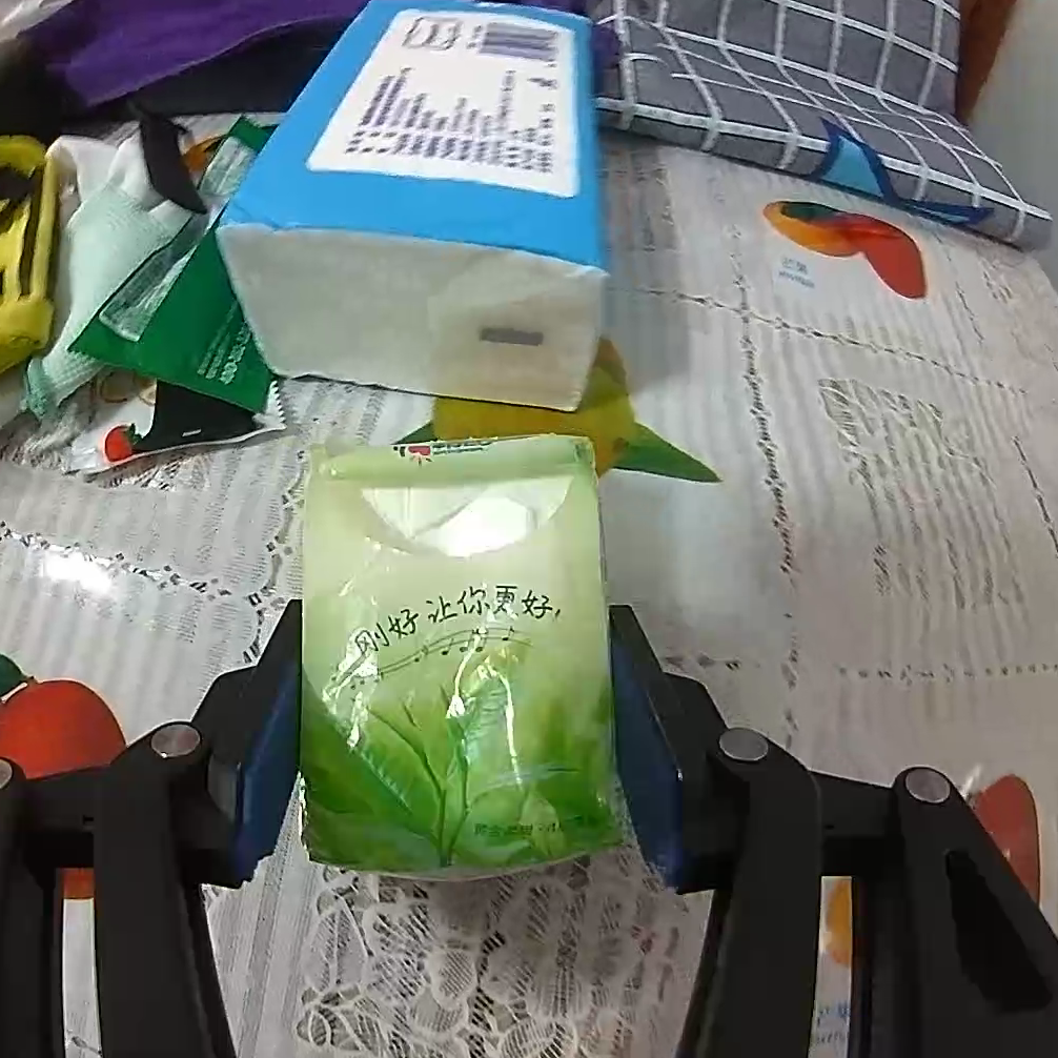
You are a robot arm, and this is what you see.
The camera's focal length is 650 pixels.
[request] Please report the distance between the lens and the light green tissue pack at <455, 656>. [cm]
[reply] 9.2 centimetres or so.
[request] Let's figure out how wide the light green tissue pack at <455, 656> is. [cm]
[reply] Looks like 4.7 centimetres.
